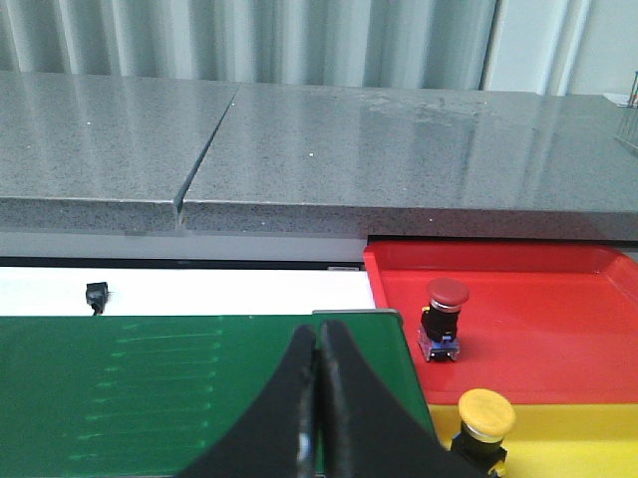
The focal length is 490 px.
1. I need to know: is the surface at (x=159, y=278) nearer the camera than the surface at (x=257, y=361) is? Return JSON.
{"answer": false}
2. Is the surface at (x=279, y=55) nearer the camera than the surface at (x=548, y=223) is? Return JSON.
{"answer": false}
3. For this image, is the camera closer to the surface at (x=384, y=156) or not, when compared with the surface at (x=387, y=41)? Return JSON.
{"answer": true}
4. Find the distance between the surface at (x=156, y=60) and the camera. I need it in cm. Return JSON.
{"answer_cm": 112.6}
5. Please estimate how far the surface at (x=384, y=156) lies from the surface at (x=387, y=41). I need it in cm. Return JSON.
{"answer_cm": 51.7}
